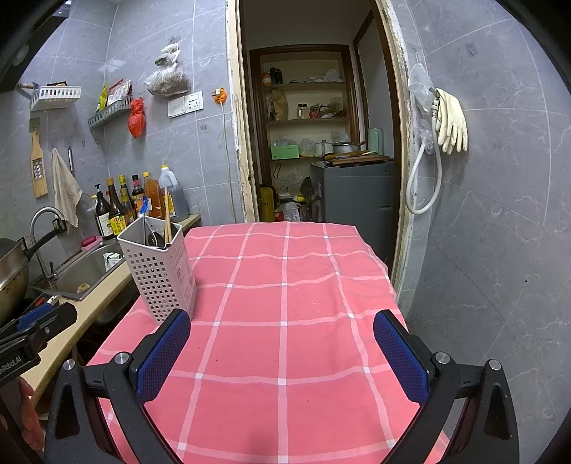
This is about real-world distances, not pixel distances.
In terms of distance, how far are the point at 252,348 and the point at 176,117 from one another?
932mm

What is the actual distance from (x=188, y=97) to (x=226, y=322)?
0.88 meters

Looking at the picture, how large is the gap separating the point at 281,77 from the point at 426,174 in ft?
5.50

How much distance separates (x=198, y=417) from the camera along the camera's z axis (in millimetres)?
179

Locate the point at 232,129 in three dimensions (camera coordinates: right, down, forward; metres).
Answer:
(-0.199, -0.478, 0.771)

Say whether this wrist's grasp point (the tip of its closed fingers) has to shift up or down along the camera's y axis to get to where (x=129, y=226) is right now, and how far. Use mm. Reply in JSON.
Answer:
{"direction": "up", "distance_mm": 72}

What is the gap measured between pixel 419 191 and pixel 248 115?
2.639ft

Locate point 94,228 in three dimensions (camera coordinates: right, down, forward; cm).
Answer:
(-90.1, -9.5, 76.2)

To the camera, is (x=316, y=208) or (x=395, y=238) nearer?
(x=395, y=238)

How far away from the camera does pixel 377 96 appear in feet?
4.04

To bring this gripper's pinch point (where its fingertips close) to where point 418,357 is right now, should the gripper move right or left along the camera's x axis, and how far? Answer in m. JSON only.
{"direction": "right", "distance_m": 0.049}

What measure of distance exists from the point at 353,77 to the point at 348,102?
0.893ft

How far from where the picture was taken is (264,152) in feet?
6.09

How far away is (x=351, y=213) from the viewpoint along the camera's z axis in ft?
4.11

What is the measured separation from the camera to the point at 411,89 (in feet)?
1.89

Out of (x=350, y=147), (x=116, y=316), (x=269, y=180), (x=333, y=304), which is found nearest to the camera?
(x=333, y=304)

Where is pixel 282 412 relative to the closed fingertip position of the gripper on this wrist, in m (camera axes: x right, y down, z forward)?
(-0.001, 0.140, 0.059)

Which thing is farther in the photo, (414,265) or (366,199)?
(366,199)

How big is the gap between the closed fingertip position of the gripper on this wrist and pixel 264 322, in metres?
0.21

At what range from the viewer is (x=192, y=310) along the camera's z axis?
0.35 metres

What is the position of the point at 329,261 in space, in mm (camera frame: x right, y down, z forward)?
(102, 27, 466)

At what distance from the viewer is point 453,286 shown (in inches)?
26.41

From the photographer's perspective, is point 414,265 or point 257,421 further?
point 414,265

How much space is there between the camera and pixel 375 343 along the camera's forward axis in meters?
0.26

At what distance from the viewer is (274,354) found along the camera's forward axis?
0.878 feet

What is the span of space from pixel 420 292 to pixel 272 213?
4.174 feet

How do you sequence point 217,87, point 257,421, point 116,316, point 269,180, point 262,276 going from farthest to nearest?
1. point 269,180
2. point 217,87
3. point 116,316
4. point 262,276
5. point 257,421
